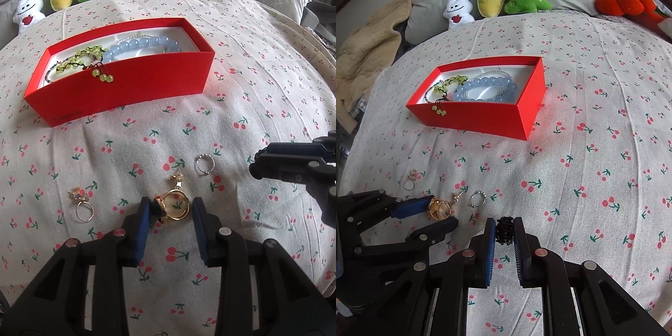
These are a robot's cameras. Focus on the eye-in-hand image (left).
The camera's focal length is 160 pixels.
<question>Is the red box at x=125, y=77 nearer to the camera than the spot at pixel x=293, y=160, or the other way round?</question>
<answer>spot at pixel x=293, y=160</answer>
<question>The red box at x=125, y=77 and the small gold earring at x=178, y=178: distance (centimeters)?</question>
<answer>9.7</answer>
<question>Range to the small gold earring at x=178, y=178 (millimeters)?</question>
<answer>129</answer>
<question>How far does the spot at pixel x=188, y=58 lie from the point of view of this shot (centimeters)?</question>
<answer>11.0</answer>
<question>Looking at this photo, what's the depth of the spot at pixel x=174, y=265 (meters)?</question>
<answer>0.107</answer>
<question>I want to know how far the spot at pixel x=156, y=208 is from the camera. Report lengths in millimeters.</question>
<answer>115</answer>
